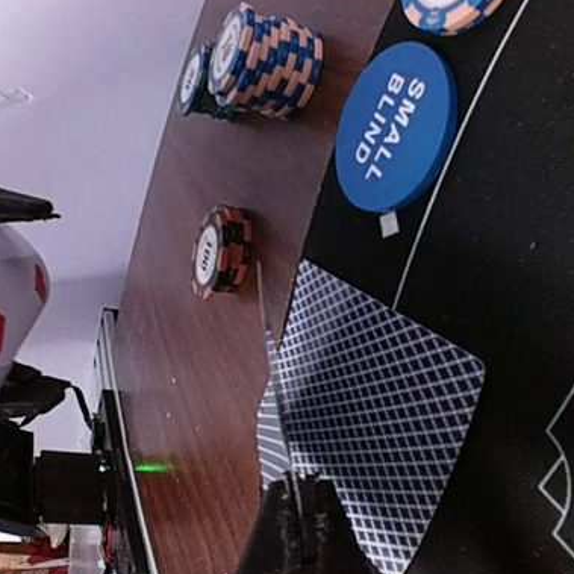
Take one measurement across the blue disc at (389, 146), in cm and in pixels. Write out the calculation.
True span ≈ 4.6 cm
Opposite edges: (366, 209), (428, 48)
Span in the image = √((428 − 366)² + (209 − 48)²) = 173 px
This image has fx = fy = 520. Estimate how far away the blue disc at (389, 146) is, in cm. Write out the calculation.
Distance = focal length × true span ÷ span in the image = 520 × 4.6 ÷ 173 = 13.8 cm
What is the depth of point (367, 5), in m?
0.17
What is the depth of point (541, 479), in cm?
8.0
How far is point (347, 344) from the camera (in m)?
0.14
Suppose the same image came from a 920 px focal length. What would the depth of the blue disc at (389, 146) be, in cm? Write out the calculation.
Distance = focal length × true span ÷ span in the image = 920 × 4.6 ÷ 173 = 24.5 cm
